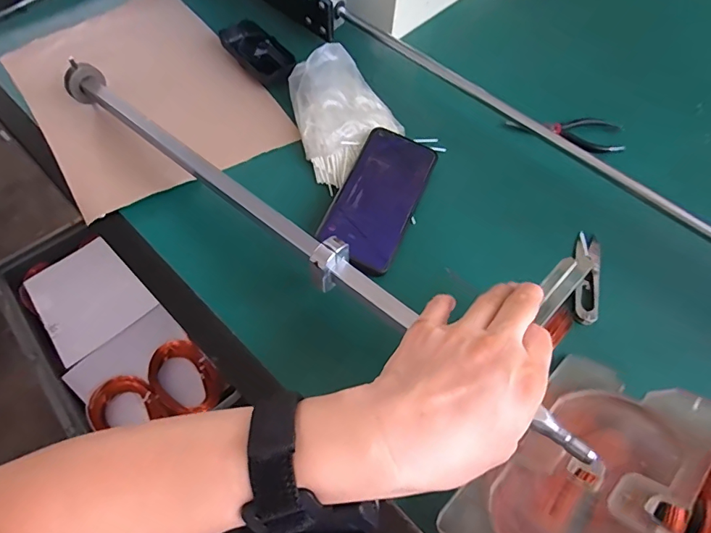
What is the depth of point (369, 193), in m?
0.442
